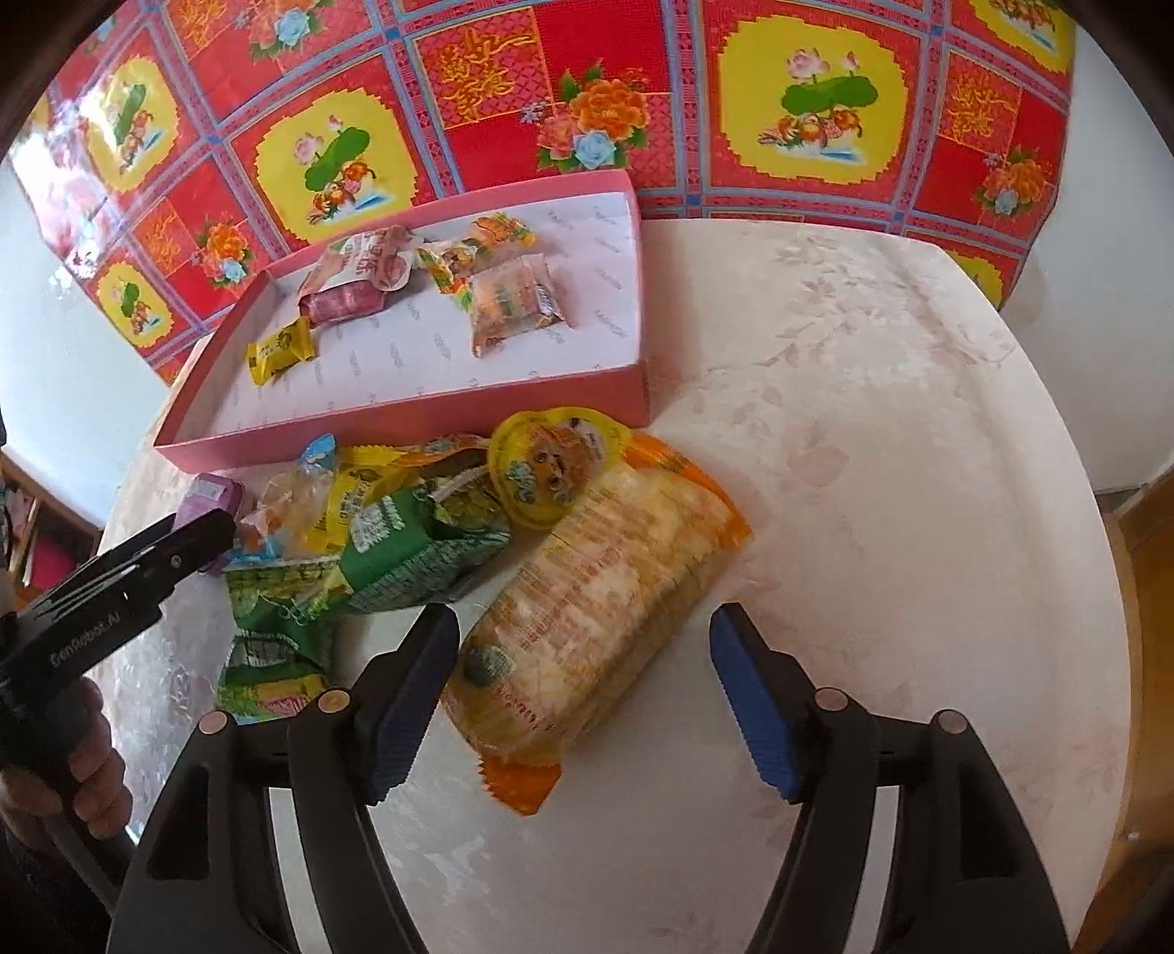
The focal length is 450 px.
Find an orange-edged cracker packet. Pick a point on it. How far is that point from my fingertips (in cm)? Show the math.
Where the fingertips would meet: pixel (592, 616), depth: about 12.9 cm
Orange-edged cracker packet: pixel (625, 568), depth: about 10.9 cm
Ahead = object depth - fingertip depth = 10.9 - 12.9 = -2.0 cm
Right of the fingertips: about 0.8 cm
Down from the fingertips: about -1.8 cm
Distance = sqrt(ahead^2 + right^2 + down^2) = sqrt((-2.0)^2 + 0.8^2 + (-1.8)^2) = 2.8 cm
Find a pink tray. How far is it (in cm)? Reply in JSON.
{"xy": [397, 376], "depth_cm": 19.4}
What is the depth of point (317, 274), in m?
0.21
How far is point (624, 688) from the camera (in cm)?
10.8
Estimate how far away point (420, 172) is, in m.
0.21
